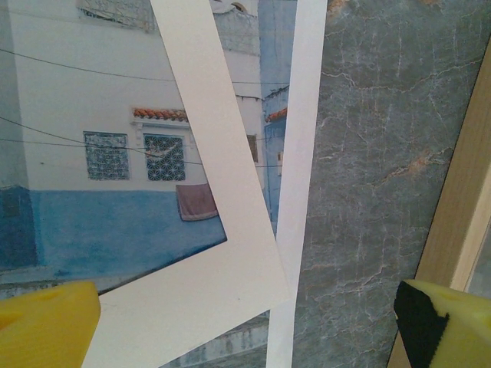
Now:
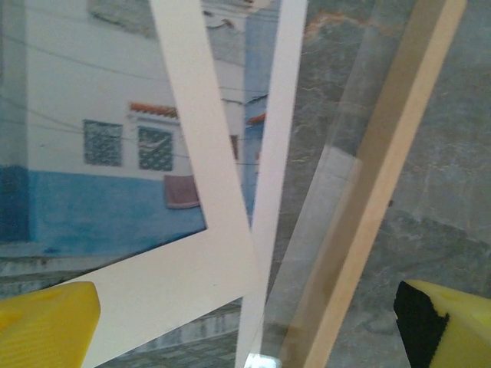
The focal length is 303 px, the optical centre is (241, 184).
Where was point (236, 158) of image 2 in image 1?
[256, 160]
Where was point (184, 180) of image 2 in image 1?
[199, 189]
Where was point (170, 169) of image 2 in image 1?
[183, 178]
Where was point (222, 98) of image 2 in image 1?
[236, 94]
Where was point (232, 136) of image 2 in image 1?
[249, 136]
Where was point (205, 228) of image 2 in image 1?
[226, 238]
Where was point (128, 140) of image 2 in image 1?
[134, 150]
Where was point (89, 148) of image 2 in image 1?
[92, 162]
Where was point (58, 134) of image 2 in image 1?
[58, 149]
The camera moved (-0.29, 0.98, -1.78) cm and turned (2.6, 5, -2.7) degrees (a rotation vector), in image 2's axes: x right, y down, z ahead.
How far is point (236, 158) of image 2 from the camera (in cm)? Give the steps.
In image 1: (256, 160)
Lens distortion: small
Without the rotation = (256, 160) rotated by (-2.6, -5, 2.7) degrees = (230, 174)
Shift in y = 174 - 158 = 16 px
Pixels from centre = 174 - 184 = -10 px
Depth = (focal length × move down - pixels from centre × move ahead) / shift = (303 × 0.98 - (-10) × (-1.78)) / 16 = (296.94 - 17.8) / 16 = 279.14 / 16 = 17.4 cm
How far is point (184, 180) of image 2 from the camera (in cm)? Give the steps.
In image 1: (199, 189)
Lens distortion: small
Without the rotation = (199, 189) rotated by (-2.6, -5, 2.7) degrees = (171, 200)
Shift in y = 200 - 180 = 20 px
Pixels from centre = 200 - 184 = 16 px
Depth = (focal length × move down - pixels from centre × move ahead) / shift = (303 × 0.98 - 16 × (-1.78)) / 20 = (296.94 - (-28.48)) / 20 = 325.42 / 20 = 16.3 cm
